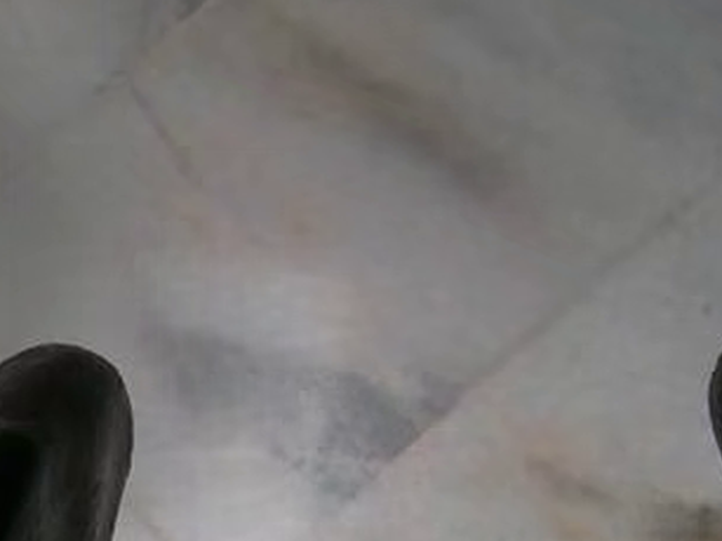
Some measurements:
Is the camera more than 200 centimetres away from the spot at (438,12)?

Nope.

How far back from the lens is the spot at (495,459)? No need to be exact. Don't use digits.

Sixty-five centimetres.

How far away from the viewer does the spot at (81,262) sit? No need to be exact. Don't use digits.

Sixty centimetres.

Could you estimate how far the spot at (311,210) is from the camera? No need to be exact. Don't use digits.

Sixty-four centimetres.

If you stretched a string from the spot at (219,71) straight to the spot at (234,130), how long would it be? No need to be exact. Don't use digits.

Four centimetres.

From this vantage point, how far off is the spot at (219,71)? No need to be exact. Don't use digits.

Sixty-three centimetres.

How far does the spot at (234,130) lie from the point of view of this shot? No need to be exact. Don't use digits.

Sixty-three centimetres.

